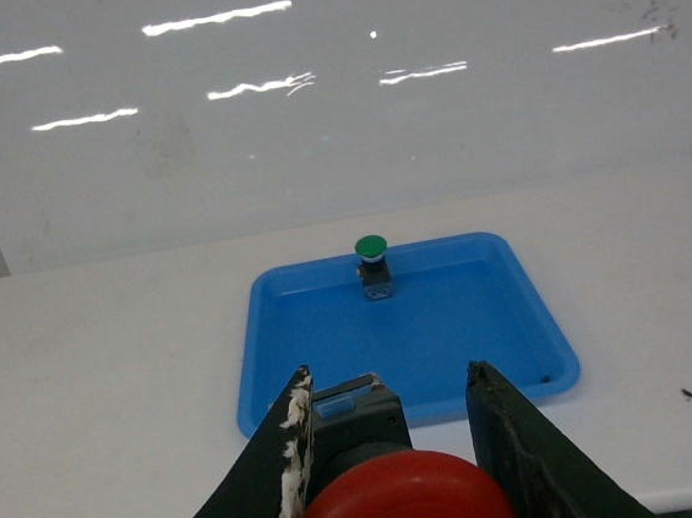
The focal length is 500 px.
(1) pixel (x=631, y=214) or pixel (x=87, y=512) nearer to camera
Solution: Pixel (x=87, y=512)
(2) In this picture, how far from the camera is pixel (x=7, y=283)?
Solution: 762 mm
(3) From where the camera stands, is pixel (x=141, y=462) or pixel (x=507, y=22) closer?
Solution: Pixel (x=141, y=462)
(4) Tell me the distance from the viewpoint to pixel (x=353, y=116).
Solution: 731 mm
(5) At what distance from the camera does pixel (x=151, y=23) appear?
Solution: 683 mm
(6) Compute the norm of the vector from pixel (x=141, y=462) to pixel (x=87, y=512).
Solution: 58 mm
